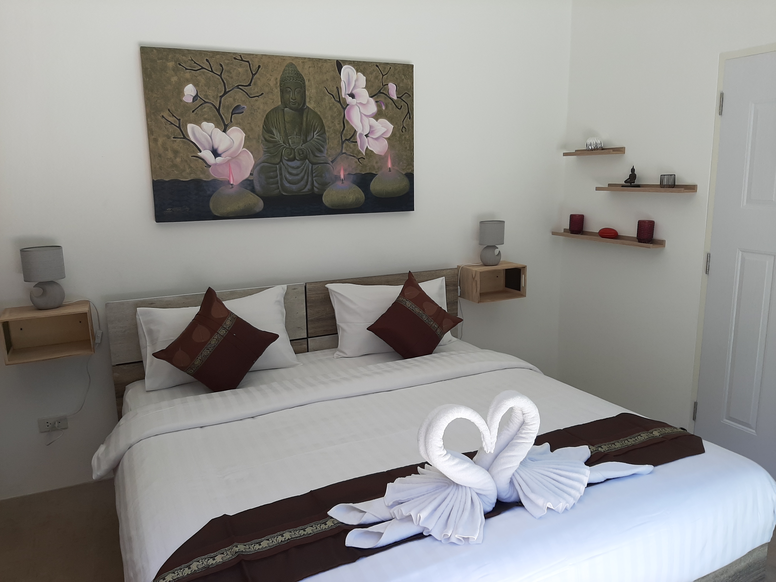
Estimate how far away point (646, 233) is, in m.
3.174
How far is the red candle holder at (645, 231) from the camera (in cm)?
321.6
